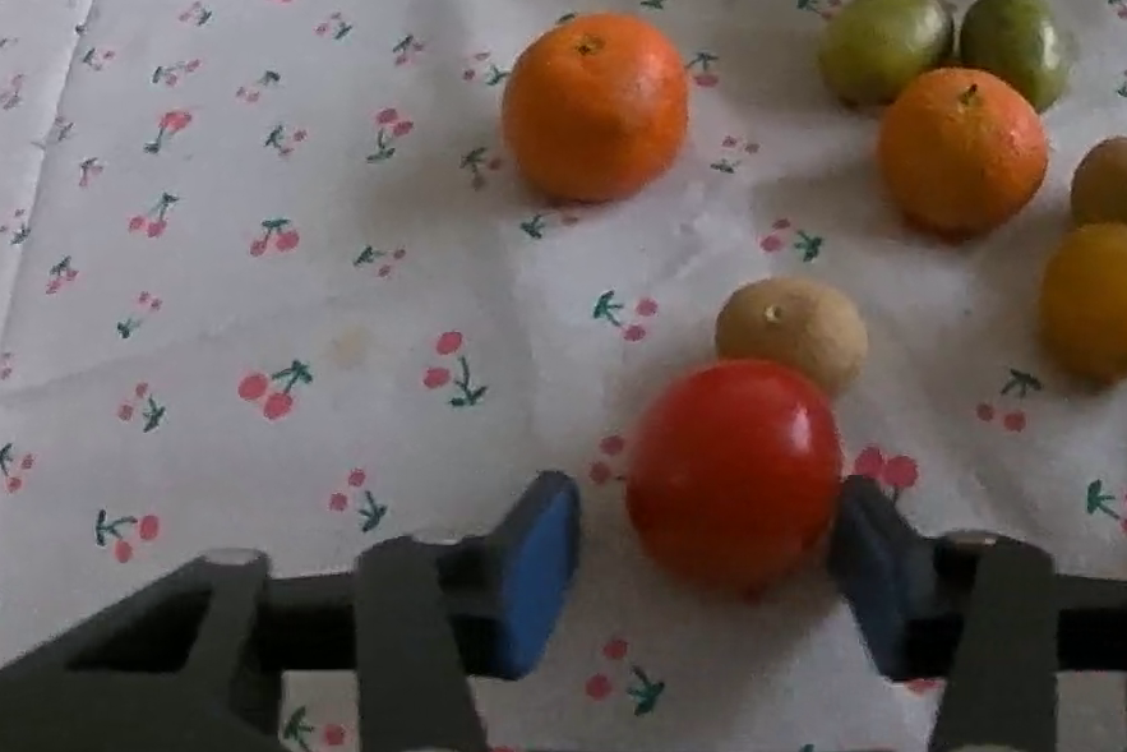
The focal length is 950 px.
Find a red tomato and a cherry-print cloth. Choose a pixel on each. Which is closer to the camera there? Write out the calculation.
Red tomato: pixel (737, 452), depth ≈ 14.5 cm
Cherry-print cloth: pixel (148, 239), depth ≈ 22.1 cm
Depths: 14.5 < 22.1
Closer to the camera: red tomato
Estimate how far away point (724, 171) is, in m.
0.219
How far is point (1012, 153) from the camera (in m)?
0.193
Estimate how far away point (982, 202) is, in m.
0.194
